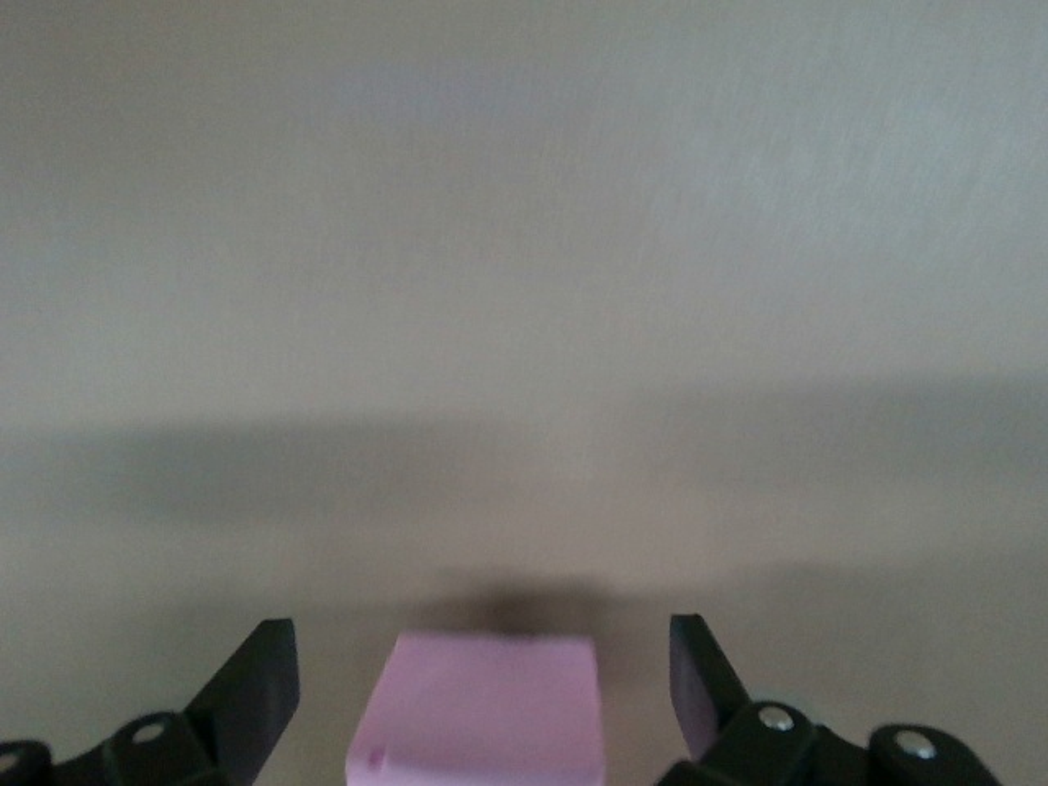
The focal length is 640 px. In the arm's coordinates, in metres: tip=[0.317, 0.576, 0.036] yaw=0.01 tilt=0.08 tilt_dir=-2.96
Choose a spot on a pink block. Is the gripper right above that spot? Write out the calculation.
Pink block: at (482, 704)
Going straight down, the gripper lands at: (503, 561)
Offset right in the picture ≈ -0.001 m
Offset up in the picture ≈ -0.022 m
Picture right, in the arm's axes = (cos(yaw), sin(yaw)) = (cos(0.01), sin(0.01)) = (1.000, 0.010)
Picture up, in the arm's axes = (-sin(yaw), cos(yaw)) = (-0.010, 1.000)
Move = offset right × picture right + offset up × picture up = -0.001 × (1.000, 0.010) + (-0.022) × (-0.010, 1.000) = (-0.001, -0.022) m
New position = tip + move = (0.317, 0.576) + (-0.001, -0.022) = (0.316, 0.554) m
Distance to move = √((-0.001)² + (-0.022)²) = 0.022 m
Lined up (within 0.02 m)? 0.022 ≥ 0.02, so no
